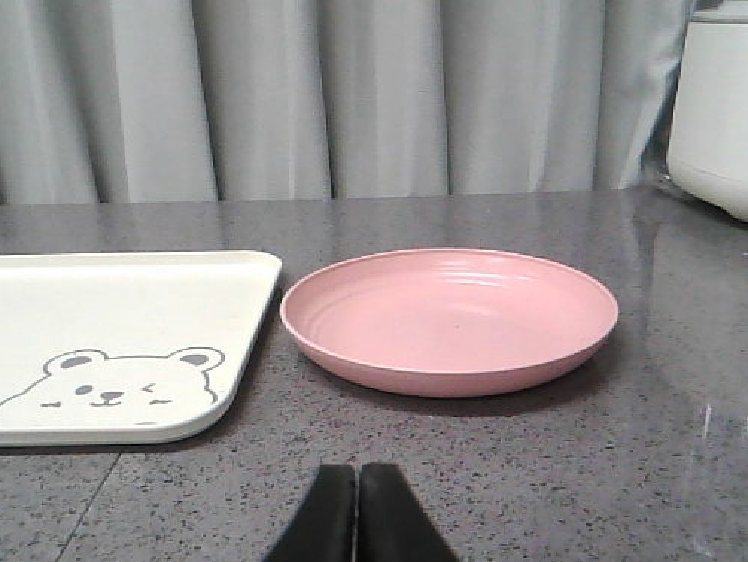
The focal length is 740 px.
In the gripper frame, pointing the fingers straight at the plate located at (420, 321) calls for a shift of 4.4 centimetres to the right and 8.9 centimetres down.
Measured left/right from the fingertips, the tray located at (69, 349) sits 17.3 centimetres to the left.
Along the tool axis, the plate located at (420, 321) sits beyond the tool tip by 34.1 centimetres.
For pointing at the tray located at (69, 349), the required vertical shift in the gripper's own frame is down.
